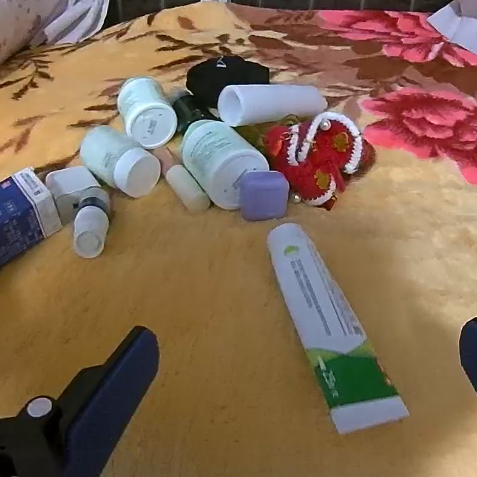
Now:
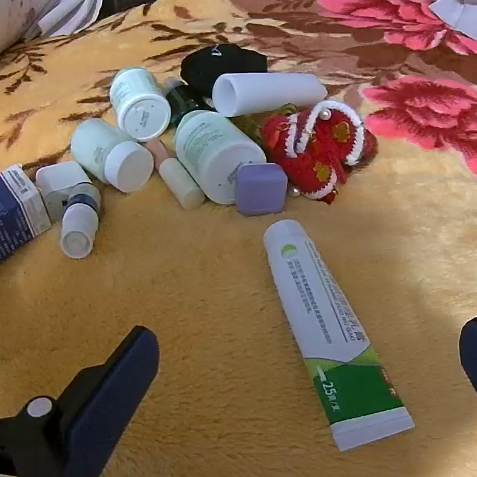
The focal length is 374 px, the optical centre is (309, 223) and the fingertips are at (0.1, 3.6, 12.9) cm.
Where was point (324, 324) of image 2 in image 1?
[325, 319]
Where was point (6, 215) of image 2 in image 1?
[20, 215]
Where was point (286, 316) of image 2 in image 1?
[289, 311]
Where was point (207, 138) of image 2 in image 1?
[214, 146]
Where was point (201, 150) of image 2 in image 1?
[208, 158]
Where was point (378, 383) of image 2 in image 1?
[375, 373]
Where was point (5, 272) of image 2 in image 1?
[18, 268]
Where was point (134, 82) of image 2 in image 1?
[142, 91]
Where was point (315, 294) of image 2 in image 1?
[316, 291]
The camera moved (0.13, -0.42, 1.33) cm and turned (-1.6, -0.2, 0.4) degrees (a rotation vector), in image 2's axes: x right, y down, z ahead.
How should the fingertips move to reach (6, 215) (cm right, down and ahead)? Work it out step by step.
Same point in image 1: (20, 215)
Lens distortion: too large to triangulate
Estimated depth ~ 16.9 cm
Right of the camera ~ -18.1 cm
Down from the camera ~ -0.5 cm
From the fingertips = (right, down, depth) - fingertips = (-18.1, -0.5, 16.9) - (0.1, 3.6, 12.9) = (-18.2, -4.1, 4.0) cm
Is that point where the fingertips would close? no
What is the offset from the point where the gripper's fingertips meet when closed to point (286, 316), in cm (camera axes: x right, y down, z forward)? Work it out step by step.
Same point in image 1: (289, 311)
Lens distortion: small
Corrected for the turn = (289, 311) rotated by (1.6, 0.2, -0.4) degrees = (291, 300)
Parallax in y = 300 - 316 = -16 px
Pixels from centre = 300 - 223 = 77 px
Depth = (focal length * move down - pixels from centre * move ahead) / parallax = (374 * (-0.42) - 77 * 1.33) / (-16) = (-157.08 - 102.41) / (-16) = -259.49 / (-16) = 16.2 cm
Right of the camera = (x - centre x) * depth / focal length = (286 - 309) * 16.2 / 374 = -1.0 cm
Down from the camera = (y - centre y) * depth / focal length = (316 - 223) * 16.2 / 374 = 4.0 cm
From the fingertips = (right, down, depth) - fingertips = (-1.0, 4.0, 16.2) - (0.1, 3.6, 12.9) = (-1.1, 0.4, 3.3) cm
Is that point where the fingertips would close? no
